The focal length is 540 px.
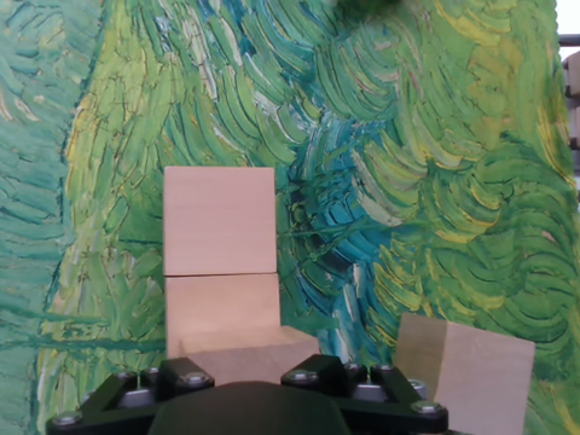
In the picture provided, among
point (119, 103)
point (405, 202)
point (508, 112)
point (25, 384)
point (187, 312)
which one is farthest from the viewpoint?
point (508, 112)

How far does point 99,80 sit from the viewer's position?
33.7 cm

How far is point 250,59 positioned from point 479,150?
17.5cm

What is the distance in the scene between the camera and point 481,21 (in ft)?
1.343

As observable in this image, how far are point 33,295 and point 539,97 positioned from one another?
0.375 meters

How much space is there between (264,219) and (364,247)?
9.6 cm

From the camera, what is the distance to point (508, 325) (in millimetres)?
394

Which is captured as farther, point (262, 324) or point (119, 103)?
point (119, 103)

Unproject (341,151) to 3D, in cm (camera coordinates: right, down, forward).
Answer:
(3.5, -4.5, 37.5)

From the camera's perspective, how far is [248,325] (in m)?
0.296

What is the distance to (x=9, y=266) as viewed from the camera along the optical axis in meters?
0.315

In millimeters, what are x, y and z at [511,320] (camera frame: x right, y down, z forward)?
(155, 72, 395)

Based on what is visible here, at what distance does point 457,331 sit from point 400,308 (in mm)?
60

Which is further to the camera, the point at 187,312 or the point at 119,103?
the point at 119,103

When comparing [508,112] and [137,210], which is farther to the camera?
[508,112]

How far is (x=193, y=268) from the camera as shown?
29.3 cm

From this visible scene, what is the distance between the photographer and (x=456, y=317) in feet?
1.260

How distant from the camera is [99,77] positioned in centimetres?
33.7

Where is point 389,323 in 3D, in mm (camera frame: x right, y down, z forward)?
(67, 71, 372)

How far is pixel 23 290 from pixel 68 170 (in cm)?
7.6

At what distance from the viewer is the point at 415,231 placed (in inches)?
15.04

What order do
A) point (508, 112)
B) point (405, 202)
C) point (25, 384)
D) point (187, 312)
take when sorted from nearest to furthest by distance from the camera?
point (187, 312) < point (25, 384) < point (405, 202) < point (508, 112)

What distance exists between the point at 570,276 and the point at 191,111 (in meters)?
0.295
